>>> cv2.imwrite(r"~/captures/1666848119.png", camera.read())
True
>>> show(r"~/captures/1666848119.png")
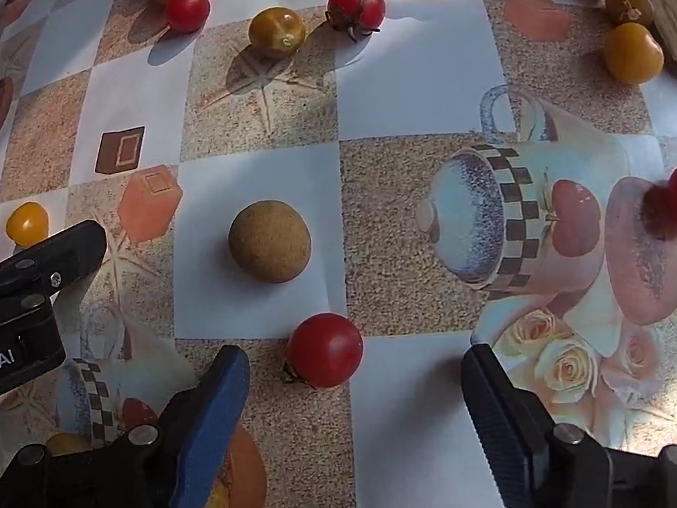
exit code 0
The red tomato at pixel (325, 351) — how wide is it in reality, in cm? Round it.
2 centimetres
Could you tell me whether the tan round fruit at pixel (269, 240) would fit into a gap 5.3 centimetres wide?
yes
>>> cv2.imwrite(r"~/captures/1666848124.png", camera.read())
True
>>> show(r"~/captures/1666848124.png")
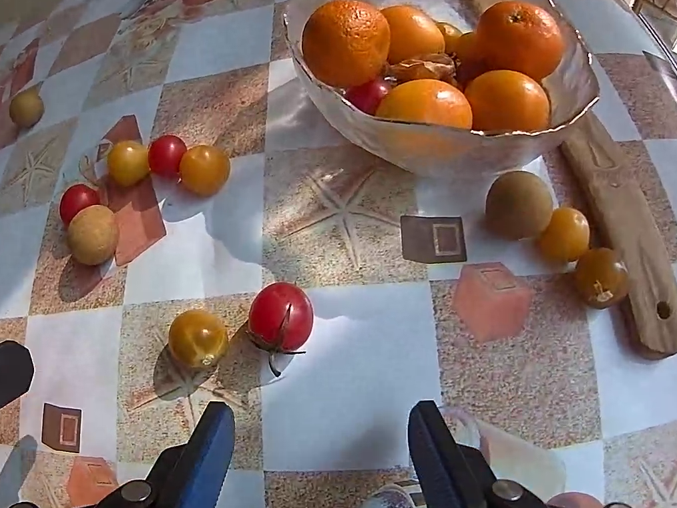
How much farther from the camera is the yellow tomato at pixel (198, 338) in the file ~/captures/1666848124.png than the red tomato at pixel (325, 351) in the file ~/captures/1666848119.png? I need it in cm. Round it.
2 centimetres
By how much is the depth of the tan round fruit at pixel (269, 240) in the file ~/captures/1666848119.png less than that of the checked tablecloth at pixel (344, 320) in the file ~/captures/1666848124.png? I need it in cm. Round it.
3 centimetres
